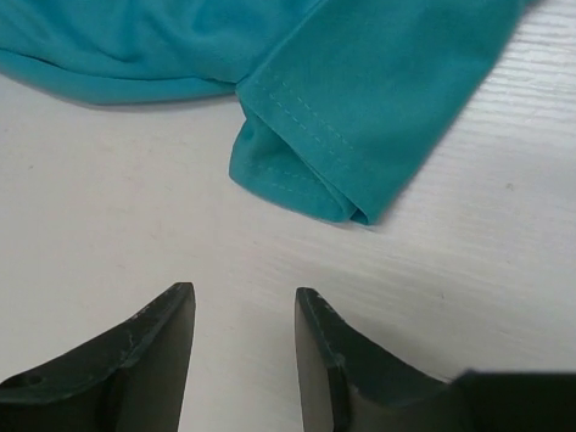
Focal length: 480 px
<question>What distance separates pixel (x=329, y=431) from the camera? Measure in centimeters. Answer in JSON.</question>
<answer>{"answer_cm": 7.4}</answer>
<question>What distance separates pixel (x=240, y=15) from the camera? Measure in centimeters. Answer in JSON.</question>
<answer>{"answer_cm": 19.8}</answer>
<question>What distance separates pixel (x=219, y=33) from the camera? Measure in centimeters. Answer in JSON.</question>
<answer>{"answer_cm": 20.0}</answer>
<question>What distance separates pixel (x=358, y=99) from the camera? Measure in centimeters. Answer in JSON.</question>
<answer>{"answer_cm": 18.7}</answer>
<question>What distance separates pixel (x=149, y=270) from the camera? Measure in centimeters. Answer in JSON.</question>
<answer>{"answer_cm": 24.7}</answer>
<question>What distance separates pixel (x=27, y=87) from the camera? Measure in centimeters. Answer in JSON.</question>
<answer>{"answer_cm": 27.3}</answer>
